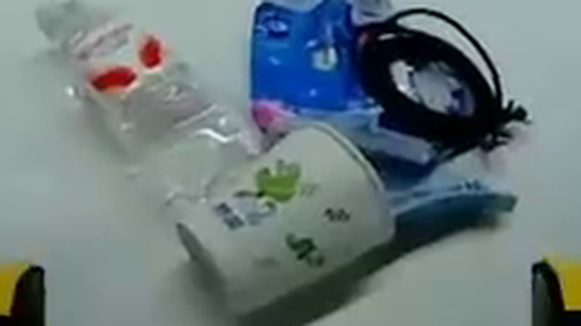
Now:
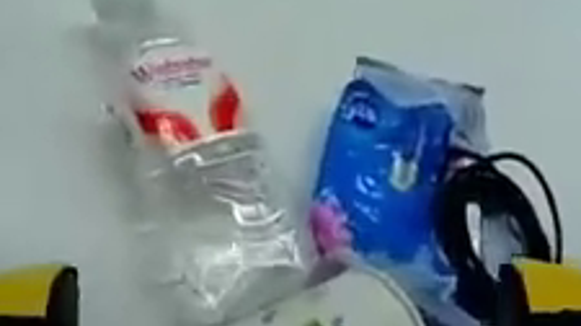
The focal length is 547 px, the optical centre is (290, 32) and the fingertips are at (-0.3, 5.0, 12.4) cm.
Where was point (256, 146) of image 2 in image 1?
[184, 69]
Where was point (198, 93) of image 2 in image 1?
[128, 49]
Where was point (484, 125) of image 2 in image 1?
[388, 1]
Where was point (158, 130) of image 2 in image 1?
[108, 86]
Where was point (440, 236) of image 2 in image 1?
[366, 90]
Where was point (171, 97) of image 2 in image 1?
[109, 59]
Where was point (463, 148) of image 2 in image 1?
[371, 22]
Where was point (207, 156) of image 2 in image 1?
[146, 84]
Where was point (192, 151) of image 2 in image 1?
[135, 87]
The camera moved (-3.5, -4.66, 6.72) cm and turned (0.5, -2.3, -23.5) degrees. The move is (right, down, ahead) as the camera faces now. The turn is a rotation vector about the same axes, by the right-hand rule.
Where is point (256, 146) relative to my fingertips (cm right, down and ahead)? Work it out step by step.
In image 1: (184, 69)
Lens distortion: small
With the camera's turn undone = (184, 69) rotated by (-0.5, 2.3, 23.5) degrees = (199, 33)
Parallax in y = 33 − 146 = -113 px
Pixels from centre = 33 − 32 = 1 px
Depth = (focal length × move down − pixels from centre × move ahead) ÷ parallax = (547 × (-4.66) − 1 × 6.72) ÷ (-113) = (-2549.02 − 6.72) ÷ (-113) = -2555.74 ÷ (-113) = 22.6 cm
Right of the camera = (x − centre x) × depth ÷ focal length = (256 − 290) × 22.6 ÷ 547 = -1.4 cm
Down from the camera = (y − centre y) × depth ÷ focal length = (146 − 32) × 22.6 ÷ 547 = 4.7 cm
Offset = (right, down, depth) − fingertips = (-1.4, 4.7, 22.6) − (-0.3, 5.0, 12.4) = (-1.1, -0.3, 10.2) cm
Between the fingers? no
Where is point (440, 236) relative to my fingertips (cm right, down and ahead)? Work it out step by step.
In image 1: (366, 90)
Lens distortion: too large to triangulate
Estimated depth ≈ 25.1 cm
Right of the camera ≈ 7.4 cm
Down from the camera ≈ 10.1 cm
Offset = (right, down, depth) − fingertips = (7.4, 10.1, 25.1) − (-0.3, 5.0, 12.4) = (7.7, 5.1, 12.7) cm
Between the fingers? no
